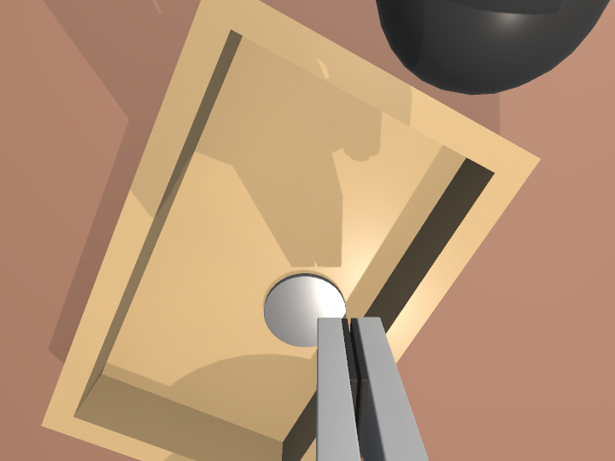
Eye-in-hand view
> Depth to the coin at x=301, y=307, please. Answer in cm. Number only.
12.8
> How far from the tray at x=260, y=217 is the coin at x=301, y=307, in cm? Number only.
3.0
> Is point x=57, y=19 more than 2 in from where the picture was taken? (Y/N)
Y
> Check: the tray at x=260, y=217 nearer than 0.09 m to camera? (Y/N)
N
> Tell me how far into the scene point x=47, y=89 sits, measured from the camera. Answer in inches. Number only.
4.3
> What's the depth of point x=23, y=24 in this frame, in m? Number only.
0.105
